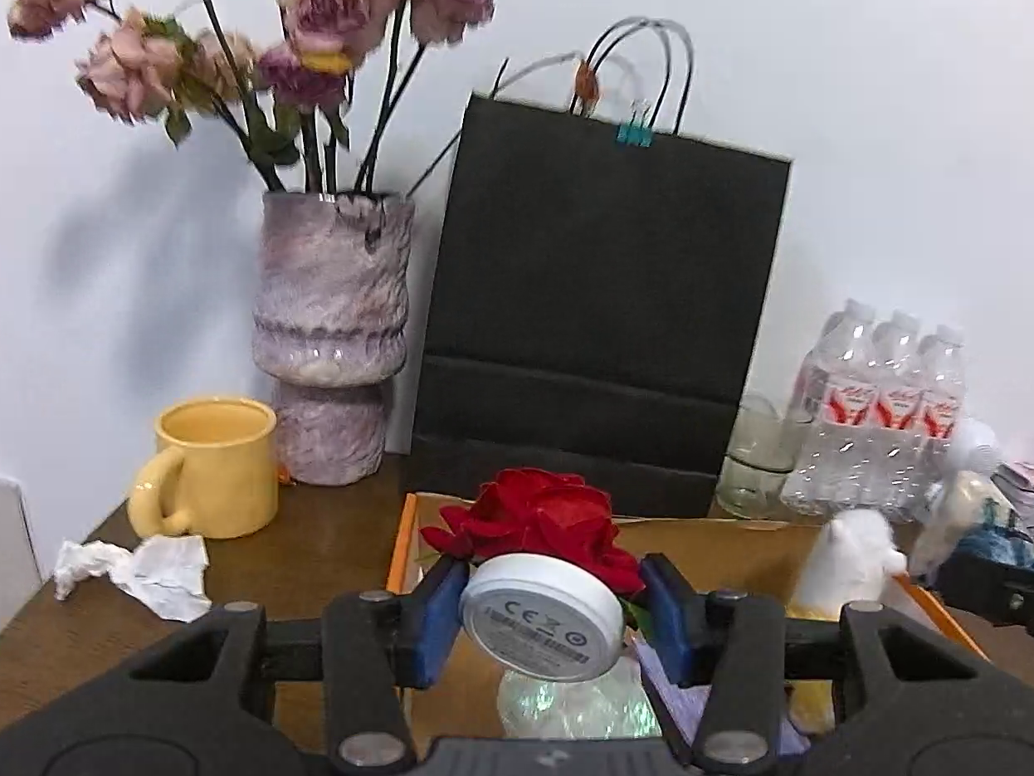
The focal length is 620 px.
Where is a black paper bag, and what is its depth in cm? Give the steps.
Location: (602, 277)
Endpoints: (433, 290), (751, 350)
Apparent size = √((751 − 433)² + (350 − 290)²) = 324 px
Physical size ≈ 25.2 cm
Distance = focal length × physical size ÷ apparent size = 620 × 25.2 ÷ 324 = 48.2 cm
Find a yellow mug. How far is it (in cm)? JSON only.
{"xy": [210, 480], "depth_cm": 38.5}
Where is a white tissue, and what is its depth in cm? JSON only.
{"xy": [164, 573], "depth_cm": 33.1}
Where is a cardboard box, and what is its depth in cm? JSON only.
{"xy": [717, 554], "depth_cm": 42.4}
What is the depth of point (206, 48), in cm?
36.2
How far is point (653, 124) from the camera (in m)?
0.526
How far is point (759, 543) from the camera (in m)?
0.425
